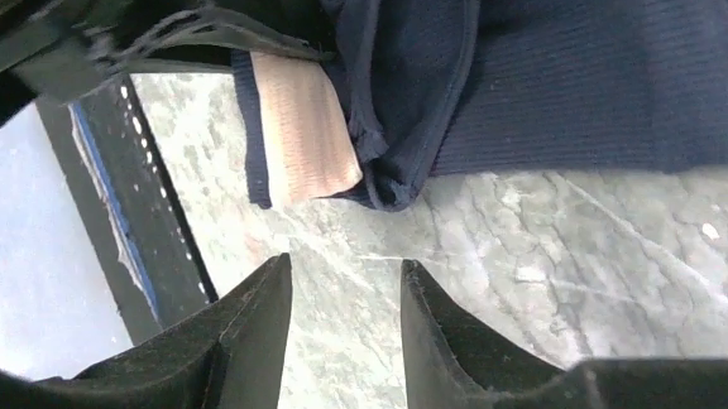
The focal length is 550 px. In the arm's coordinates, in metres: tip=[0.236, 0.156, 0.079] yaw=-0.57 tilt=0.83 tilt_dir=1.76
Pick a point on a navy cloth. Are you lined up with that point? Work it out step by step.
Navy cloth: pixel (545, 34)
Where the gripper would land if lowered vertically: (464, 207)
Error right in the picture: about 0.031 m
Error up in the picture: about 0.061 m
Picture right, in the arm's axes = (cos(yaw), sin(yaw)) = (cos(-0.57), sin(-0.57)) = (0.842, -0.540)
Picture up, in the arm's axes = (-sin(yaw), cos(yaw)) = (0.540, 0.842)
Move = error right * picture right + error up * picture up = 0.031 * (0.842, -0.540) + 0.061 * (0.540, 0.842) = (0.059, 0.035) m
New position = tip + move = (0.236, 0.156) + (0.059, 0.035) = (0.295, 0.191) m
Length of the move = sqrt(0.059^2 + 0.035^2) = 0.069 m
Lined up (within 0.02 m)? 0.069 >= 0.02, so no
